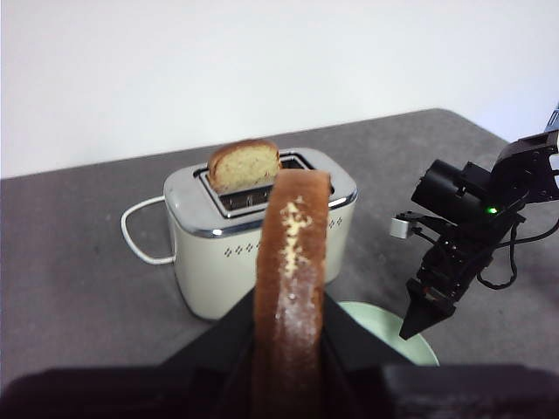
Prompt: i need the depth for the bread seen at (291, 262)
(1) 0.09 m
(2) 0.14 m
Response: 1

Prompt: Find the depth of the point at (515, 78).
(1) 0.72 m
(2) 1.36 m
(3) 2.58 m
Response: 2

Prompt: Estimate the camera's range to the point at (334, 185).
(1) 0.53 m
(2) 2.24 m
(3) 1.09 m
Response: 1

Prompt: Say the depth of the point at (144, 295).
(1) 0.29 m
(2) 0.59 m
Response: 2

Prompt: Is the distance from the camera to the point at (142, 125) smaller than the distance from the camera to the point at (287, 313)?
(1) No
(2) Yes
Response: 1

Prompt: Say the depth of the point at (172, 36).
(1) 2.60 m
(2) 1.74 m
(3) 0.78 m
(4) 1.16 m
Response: 3

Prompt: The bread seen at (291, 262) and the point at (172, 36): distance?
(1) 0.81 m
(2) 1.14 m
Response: 1

